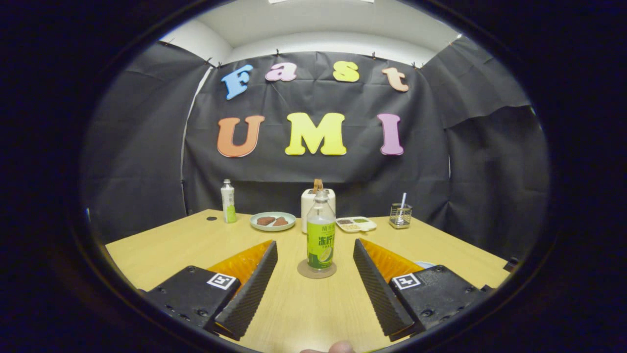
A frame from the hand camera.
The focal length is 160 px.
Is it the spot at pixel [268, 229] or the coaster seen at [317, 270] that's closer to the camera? coaster seen at [317, 270]
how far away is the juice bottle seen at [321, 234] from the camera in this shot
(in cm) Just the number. 29.1
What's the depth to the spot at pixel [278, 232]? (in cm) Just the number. 54.2
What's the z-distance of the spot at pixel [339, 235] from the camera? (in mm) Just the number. 525
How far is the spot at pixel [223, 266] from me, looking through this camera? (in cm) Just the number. 8.0
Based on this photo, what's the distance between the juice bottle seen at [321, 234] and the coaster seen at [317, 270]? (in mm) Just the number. 114
